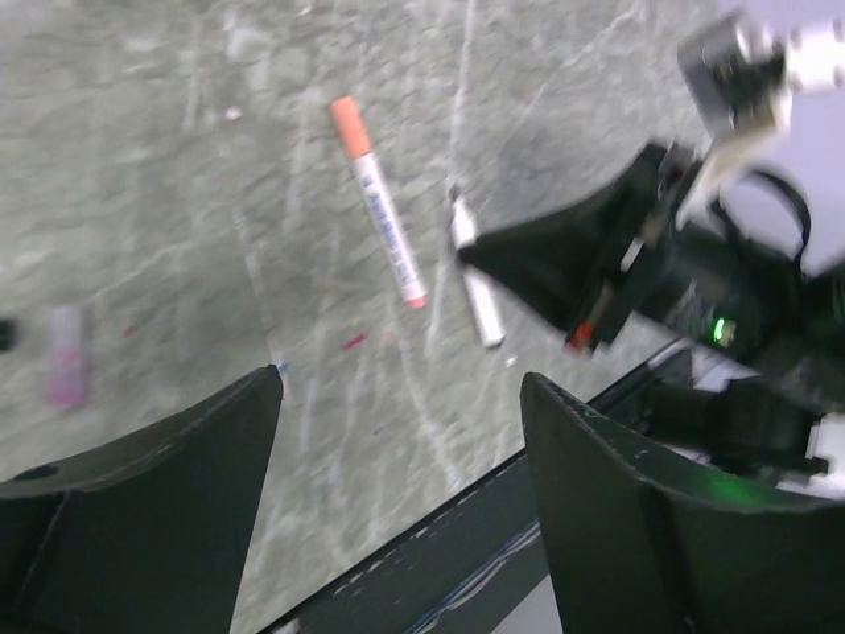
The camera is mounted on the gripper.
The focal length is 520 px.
<question>Measuring horizontal pixel position from the image's left edge, is the white pen at (482, 300) farther from that edge than the orange-ended pen at (345, 111)?</question>
<answer>Yes</answer>
<question>Someone told to hand over the left one of the white pen at (482, 300) and the orange-ended pen at (345, 111), as seen in this photo, gives the white pen at (482, 300). Was that wrong?</question>
<answer>Yes</answer>
<question>Taking image rows numbered from the top, is the row of the white pen at (482, 300) minus the row of the orange-ended pen at (345, 111) positive or negative?</question>
<answer>Positive</answer>
